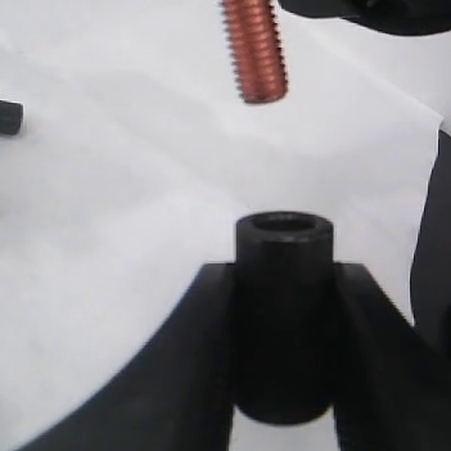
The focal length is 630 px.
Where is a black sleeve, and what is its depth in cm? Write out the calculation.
Pixel: (282, 351)
Endpoints: (283, 211), (283, 425)
Apparent span = 425 − 211 = 214 px
Actual span ≈ 3.6 cm
Depth = focal length × actual span ÷ apparent span = 630 × 3.6 ÷ 214 = 10.6 cm
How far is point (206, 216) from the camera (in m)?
0.371
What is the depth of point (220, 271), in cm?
11.0
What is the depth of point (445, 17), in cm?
15.7
